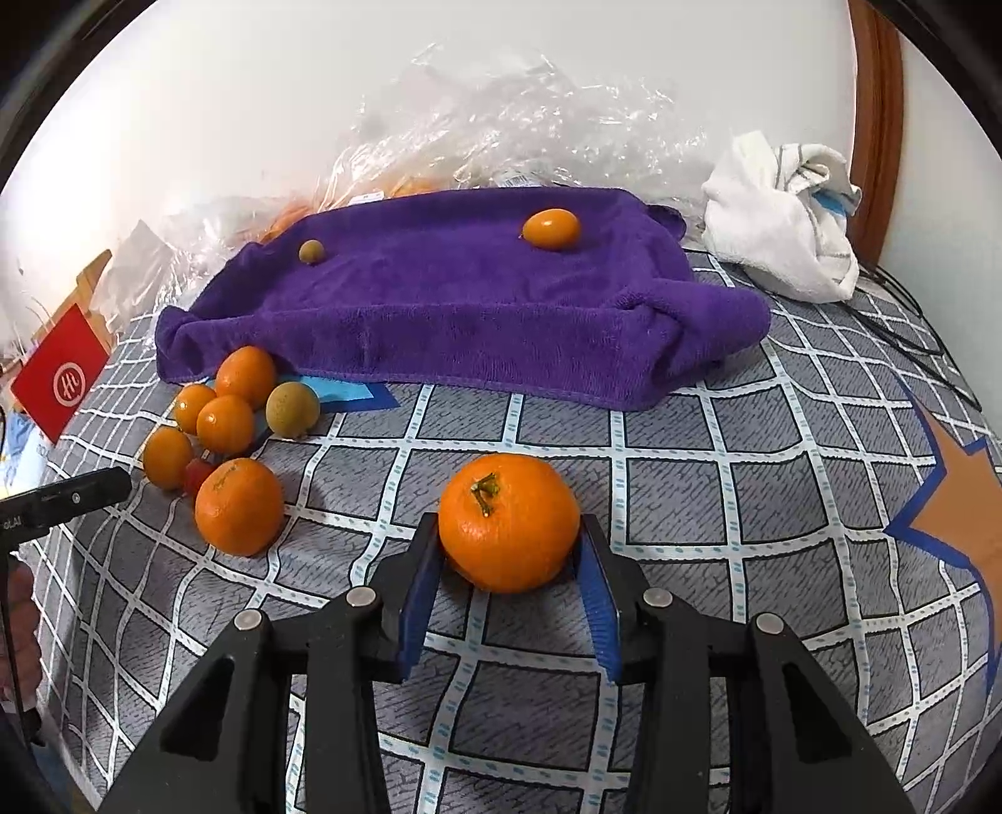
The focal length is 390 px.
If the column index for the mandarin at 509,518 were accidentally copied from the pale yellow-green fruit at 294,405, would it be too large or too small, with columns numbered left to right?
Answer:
Too small
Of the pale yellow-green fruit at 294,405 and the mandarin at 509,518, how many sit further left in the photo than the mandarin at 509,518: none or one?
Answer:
One
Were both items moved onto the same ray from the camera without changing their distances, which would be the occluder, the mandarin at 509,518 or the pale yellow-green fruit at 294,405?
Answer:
The mandarin
